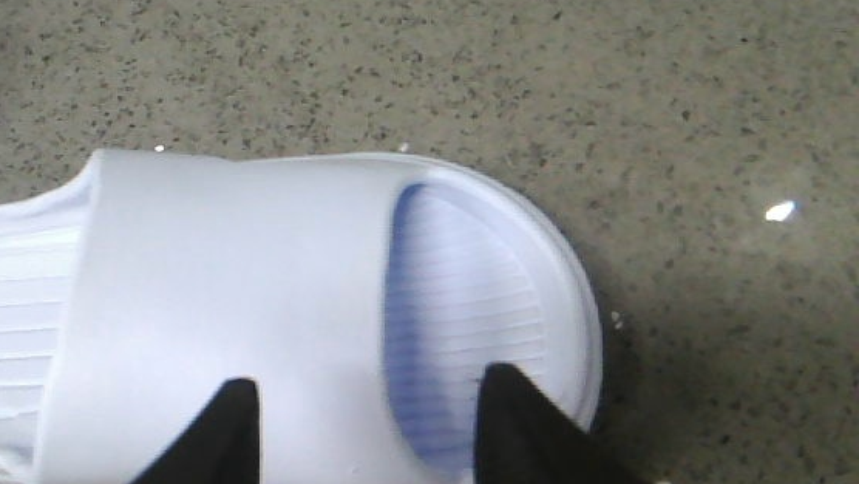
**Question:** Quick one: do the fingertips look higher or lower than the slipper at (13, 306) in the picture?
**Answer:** lower

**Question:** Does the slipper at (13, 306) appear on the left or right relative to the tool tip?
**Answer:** left

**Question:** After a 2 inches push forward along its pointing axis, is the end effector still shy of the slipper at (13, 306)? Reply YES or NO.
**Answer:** YES

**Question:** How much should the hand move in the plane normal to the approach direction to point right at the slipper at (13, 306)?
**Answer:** left: 4.1 inches; down: 1.2 inches

